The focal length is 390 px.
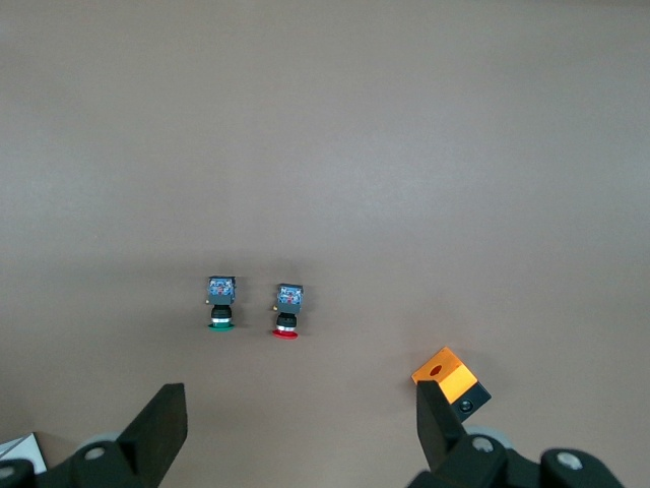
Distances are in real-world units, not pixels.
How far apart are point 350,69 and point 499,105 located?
22.4 cm

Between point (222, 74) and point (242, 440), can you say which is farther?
point (242, 440)

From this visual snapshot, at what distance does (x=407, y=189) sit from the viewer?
1.918 feet

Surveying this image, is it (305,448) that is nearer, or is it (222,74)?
(222,74)

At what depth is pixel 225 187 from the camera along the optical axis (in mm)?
579

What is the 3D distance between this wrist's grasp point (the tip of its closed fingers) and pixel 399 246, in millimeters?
449

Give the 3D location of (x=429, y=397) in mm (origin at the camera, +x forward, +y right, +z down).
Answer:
(135, 35, 52)

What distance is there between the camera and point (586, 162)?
0.585 m

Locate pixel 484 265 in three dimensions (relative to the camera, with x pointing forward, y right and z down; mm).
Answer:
(597, 240, 31)

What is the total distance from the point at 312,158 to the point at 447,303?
0.300 meters

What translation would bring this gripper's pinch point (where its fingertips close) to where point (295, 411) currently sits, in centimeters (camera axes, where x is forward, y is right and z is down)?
(44.9, -4.0, 19.9)

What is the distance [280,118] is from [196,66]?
0.141 m

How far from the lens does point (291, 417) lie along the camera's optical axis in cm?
61.3

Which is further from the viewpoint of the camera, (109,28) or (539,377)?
(539,377)

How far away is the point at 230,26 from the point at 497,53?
0.389 m

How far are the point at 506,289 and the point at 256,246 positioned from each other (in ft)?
1.267

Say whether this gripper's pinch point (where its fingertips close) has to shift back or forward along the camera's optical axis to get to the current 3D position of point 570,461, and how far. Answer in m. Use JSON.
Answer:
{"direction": "back", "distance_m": 0.070}

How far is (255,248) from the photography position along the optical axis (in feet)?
1.931

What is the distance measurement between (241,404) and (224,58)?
1.699 feet

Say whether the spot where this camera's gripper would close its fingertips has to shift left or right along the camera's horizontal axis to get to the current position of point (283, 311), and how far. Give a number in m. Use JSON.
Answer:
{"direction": "left", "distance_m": 0.052}

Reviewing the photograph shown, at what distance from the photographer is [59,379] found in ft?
1.964

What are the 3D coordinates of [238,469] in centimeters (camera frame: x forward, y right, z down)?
(61.9, -14.1, 35.5)

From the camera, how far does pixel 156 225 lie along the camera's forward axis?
583 millimetres

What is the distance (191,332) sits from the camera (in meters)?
0.598

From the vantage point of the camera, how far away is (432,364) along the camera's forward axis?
592 mm
